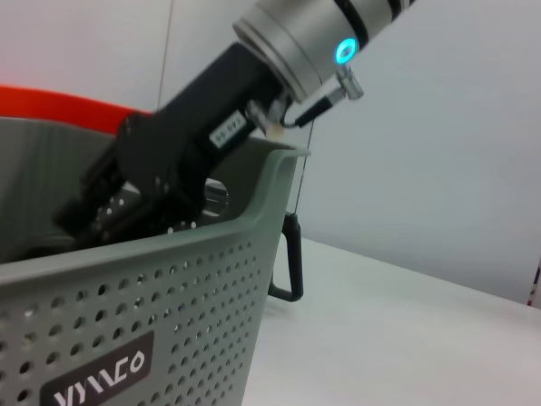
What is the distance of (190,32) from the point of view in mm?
614

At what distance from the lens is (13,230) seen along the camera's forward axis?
1.463 ft

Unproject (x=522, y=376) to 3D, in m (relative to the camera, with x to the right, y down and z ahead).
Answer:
(0.242, 0.167, 0.541)

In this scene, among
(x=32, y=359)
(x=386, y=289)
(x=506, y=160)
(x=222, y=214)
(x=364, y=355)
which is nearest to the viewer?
(x=32, y=359)

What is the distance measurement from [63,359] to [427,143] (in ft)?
2.470

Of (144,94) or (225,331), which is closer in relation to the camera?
(225,331)

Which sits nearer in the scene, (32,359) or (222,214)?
(32,359)

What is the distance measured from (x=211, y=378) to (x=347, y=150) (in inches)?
25.78

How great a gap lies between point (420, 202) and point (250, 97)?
0.629 meters

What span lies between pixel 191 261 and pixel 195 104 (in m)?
0.093

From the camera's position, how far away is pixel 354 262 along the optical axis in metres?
0.825

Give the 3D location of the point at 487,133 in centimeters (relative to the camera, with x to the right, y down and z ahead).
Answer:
(32.1, -10.3, 82.9)

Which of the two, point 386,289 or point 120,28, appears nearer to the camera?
point 120,28

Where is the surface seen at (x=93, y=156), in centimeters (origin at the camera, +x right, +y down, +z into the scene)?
(-14.1, -3.7, 44.2)

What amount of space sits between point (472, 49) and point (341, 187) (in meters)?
0.284

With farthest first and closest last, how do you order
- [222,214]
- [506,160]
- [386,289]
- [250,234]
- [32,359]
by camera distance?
[506,160] → [386,289] → [222,214] → [250,234] → [32,359]

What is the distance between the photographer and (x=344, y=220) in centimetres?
92.5

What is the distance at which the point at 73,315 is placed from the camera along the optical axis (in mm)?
194

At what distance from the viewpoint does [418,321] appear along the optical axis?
636 mm

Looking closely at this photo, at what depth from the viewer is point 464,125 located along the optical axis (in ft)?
2.757

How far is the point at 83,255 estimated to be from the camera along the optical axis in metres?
0.188

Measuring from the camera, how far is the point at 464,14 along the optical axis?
0.823 metres
